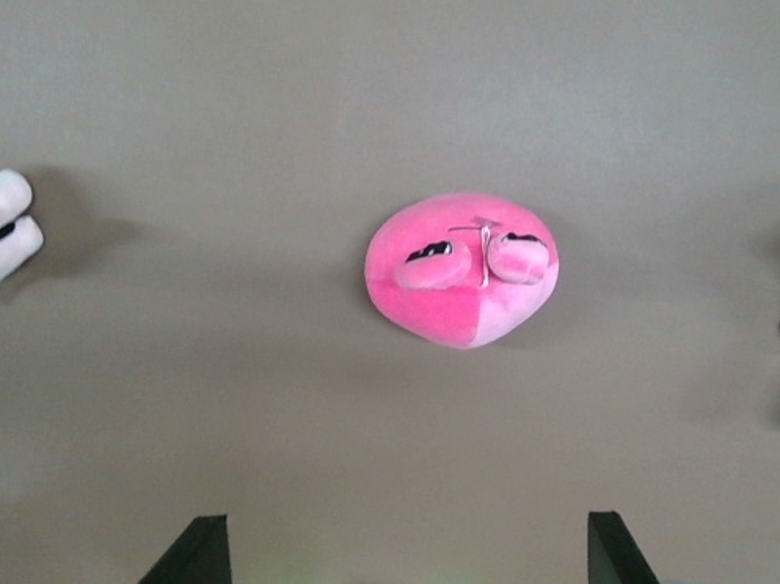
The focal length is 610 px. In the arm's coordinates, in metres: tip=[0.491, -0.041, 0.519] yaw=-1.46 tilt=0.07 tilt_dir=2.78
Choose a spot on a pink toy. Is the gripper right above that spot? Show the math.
Pink toy: pixel (462, 266)
Where the gripper would land: (446, 293)
Gap right in the image ≈ 0.014 m
Gap up in the image ≈ 0.029 m
Image right, in the arm's axes = (cos(yaw), sin(yaw)) = (cos(-1.46), sin(-1.46)) = (0.111, -0.994)
Image up, in the arm's axes = (-sin(yaw), cos(yaw)) = (0.994, 0.111)
Move = gap right × image right + gap up × image up = 0.014 × (0.111, -0.994) + 0.029 × (0.994, 0.111) = (0.030, -0.011) m
New position = tip + move = (0.491, -0.041) + (0.030, -0.011) = (0.521, -0.052) m
Distance to move = √(0.030² + (-0.011)²) = 0.032 m
Lined up (within 0.02 m)? 0.032 ≥ 0.02, so no
